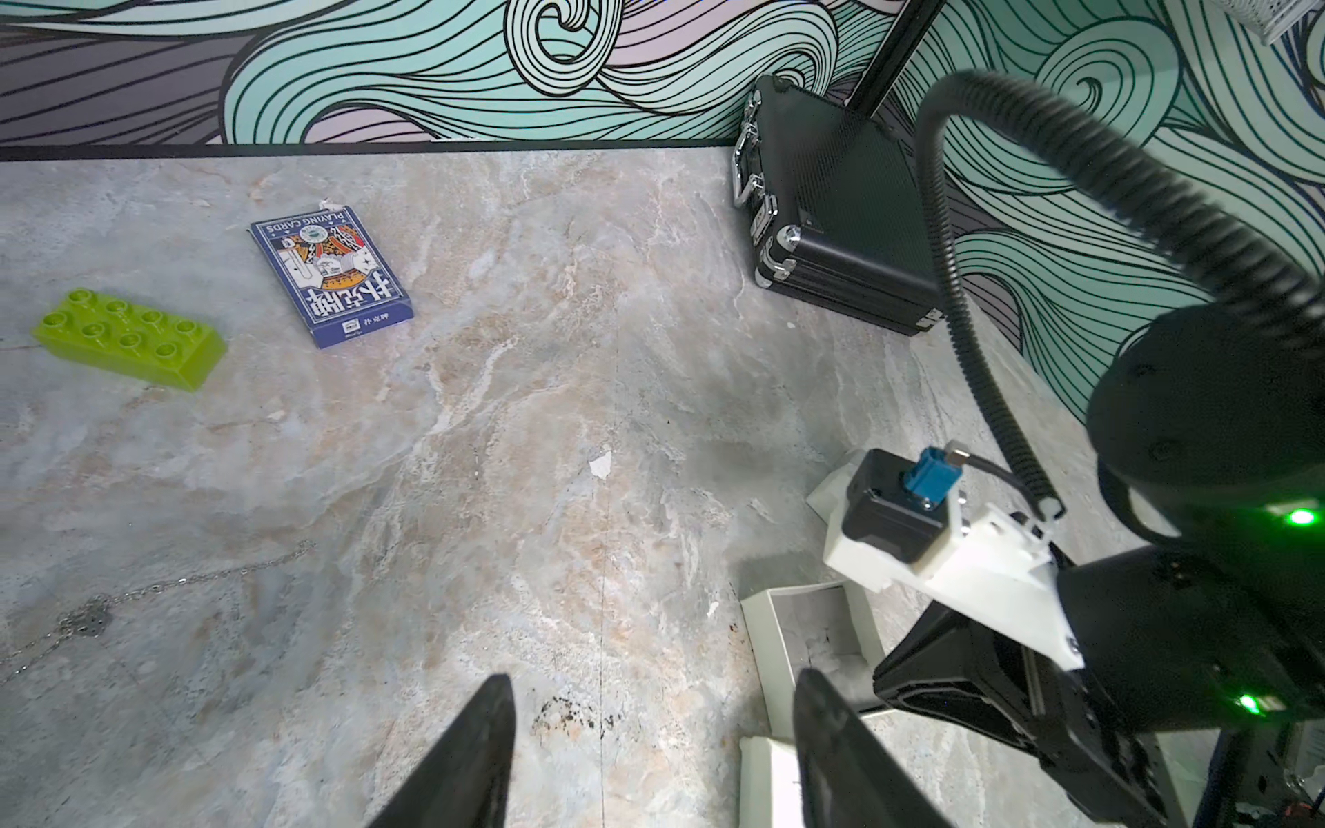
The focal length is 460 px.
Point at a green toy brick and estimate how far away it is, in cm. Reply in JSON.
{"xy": [145, 343], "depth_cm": 24.5}
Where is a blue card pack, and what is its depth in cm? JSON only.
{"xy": [342, 286], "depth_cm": 29.7}
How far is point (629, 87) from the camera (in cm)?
50.5
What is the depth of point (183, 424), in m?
0.25
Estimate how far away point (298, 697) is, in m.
0.21
